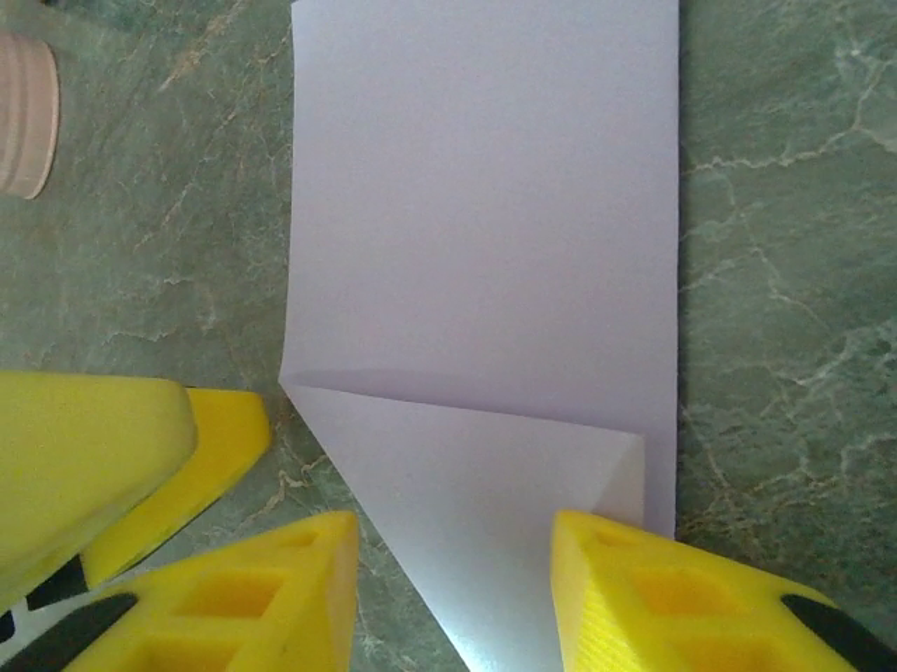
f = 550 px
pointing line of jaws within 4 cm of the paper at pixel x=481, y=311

yes

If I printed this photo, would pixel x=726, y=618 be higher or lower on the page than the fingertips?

lower

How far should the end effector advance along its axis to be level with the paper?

4 cm

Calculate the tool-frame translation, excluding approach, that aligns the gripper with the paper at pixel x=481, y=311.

1 cm right, 2 cm up

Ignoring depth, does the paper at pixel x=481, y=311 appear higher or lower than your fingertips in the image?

higher

